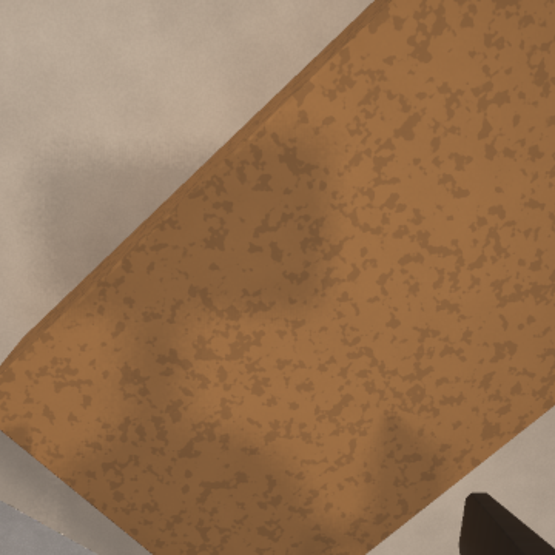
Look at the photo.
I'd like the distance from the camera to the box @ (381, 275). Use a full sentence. From where the picture was taken, the box @ (381, 275) is about 13.8 centimeters away.
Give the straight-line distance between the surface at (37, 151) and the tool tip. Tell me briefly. The surface at (37, 151) sits 12.7 centimeters from the gripper's fingertips.
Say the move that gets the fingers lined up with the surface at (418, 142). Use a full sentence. The in-plane displacement between the gripper axis and the surface at (418, 142) amounts to 4.8 centimeters to the right and 6.8 centimeters up.
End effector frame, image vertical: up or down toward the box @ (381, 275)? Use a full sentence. For the fingers to point right at the box @ (381, 275), the wrist-cam view says move up.
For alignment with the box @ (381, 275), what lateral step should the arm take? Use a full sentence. Compared with the fingertips, the box @ (381, 275) sits off to the side by 4.1 centimeters to the right.
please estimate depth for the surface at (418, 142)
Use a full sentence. Looking through the camera, the surface at (418, 142) is about 13.0 centimeters away.
